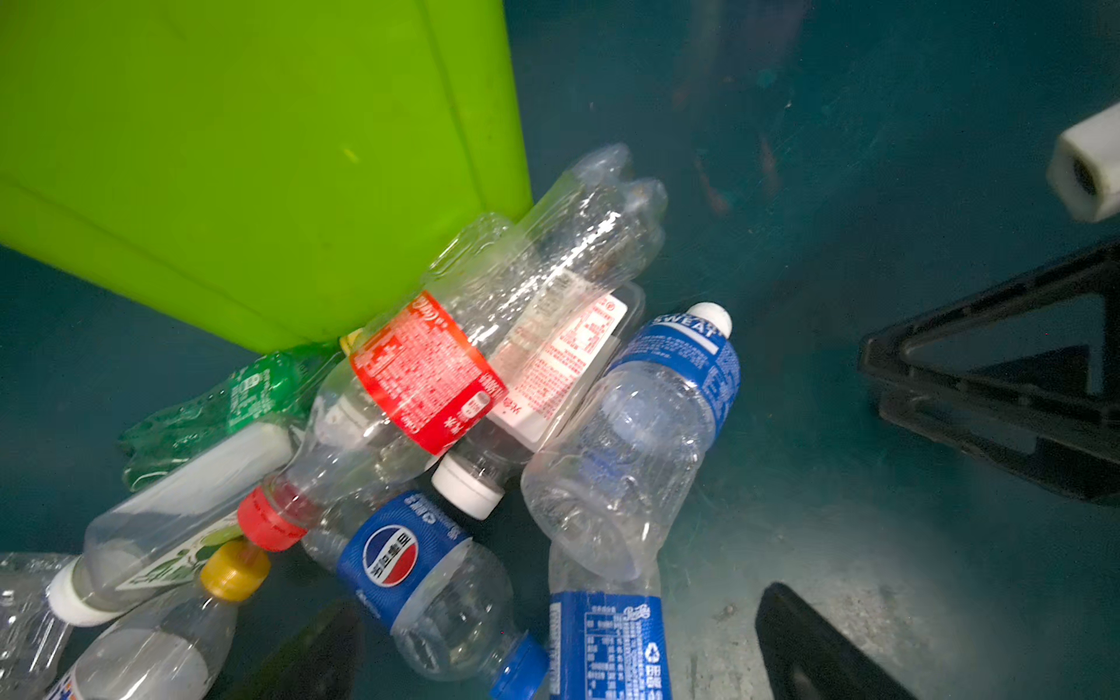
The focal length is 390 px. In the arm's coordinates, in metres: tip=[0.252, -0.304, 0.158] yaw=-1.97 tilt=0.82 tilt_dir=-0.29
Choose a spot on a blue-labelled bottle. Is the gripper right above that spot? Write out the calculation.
Blue-labelled bottle: at (605, 643)
Where the gripper would land: (570, 572)
Error right in the image ≈ 0.015 m
Error up in the image ≈ -0.025 m
Image right, in the arm's axes = (cos(yaw), sin(yaw)) = (cos(-1.97), sin(-1.97)) = (-0.389, -0.921)
Image up, in the arm's axes = (-sin(yaw), cos(yaw)) = (0.921, -0.389)
Move = error right × image right + error up × image up = 0.015 × (-0.389, -0.921) + (-0.025) × (0.921, -0.389) = (-0.029, -0.004) m
Target = tip + move = (0.252, -0.304) + (-0.029, -0.004) = (0.223, -0.308) m
Distance to move = √((-0.029)² + (-0.004)²) = 0.029 m
Lined up (within 0.02 m)? 0.029 ≥ 0.02, so no
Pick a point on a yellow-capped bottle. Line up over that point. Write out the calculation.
Yellow-capped bottle: at (158, 654)
Where the gripper would land: (570, 572)
Error right in the image ≈ -0.212 m
Error up in the image ≈ -0.037 m
Image right, in the arm's axes = (cos(yaw), sin(yaw)) = (cos(-1.97), sin(-1.97)) = (-0.389, -0.921)
Image up, in the arm's axes = (-sin(yaw), cos(yaw)) = (0.921, -0.389)
Move = error right × image right + error up × image up = -0.212 × (-0.389, -0.921) + (-0.037) × (0.921, -0.389) = (0.048, 0.210) m
Target = tip + move = (0.252, -0.304) + (0.048, 0.210) = (0.300, -0.094) m
Distance to move = √(0.048² + 0.210²) = 0.215 m
Lined up already (within 0.02 m)? 0.215 ≥ 0.02, so no
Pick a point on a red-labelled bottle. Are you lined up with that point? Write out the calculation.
Red-labelled bottle: at (427, 371)
Where the gripper would land: (570, 572)
Error right in the image ≈ -0.054 m
Error up in the image ≈ 0.074 m
Image right, in the arm's axes = (cos(yaw), sin(yaw)) = (cos(-1.97), sin(-1.97)) = (-0.389, -0.921)
Image up, in the arm's axes = (-sin(yaw), cos(yaw)) = (0.921, -0.389)
Move = error right × image right + error up × image up = -0.054 × (-0.389, -0.921) + 0.074 × (0.921, -0.389) = (0.089, 0.021) m
Target = tip + move = (0.252, -0.304) + (0.089, 0.021) = (0.341, -0.283) m
Distance to move = √(0.089² + 0.021²) = 0.091 m
Lined up (within 0.02 m)? 0.091 ≥ 0.02, so no
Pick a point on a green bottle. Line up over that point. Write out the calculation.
Green bottle: at (199, 412)
Where the gripper would land: (570, 572)
Error right in the image ≈ -0.229 m
Error up in the image ≈ 0.083 m
Image right, in the arm's axes = (cos(yaw), sin(yaw)) = (cos(-1.97), sin(-1.97)) = (-0.389, -0.921)
Image up, in the arm's axes = (-sin(yaw), cos(yaw)) = (0.921, -0.389)
Move = error right × image right + error up × image up = -0.229 × (-0.389, -0.921) + 0.083 × (0.921, -0.389) = (0.166, 0.179) m
Target = tip + move = (0.252, -0.304) + (0.166, 0.179) = (0.418, -0.125) m
Distance to move = √(0.166² + 0.179²) = 0.244 m
Lined up already (within 0.02 m)? 0.244 ≥ 0.02, so no
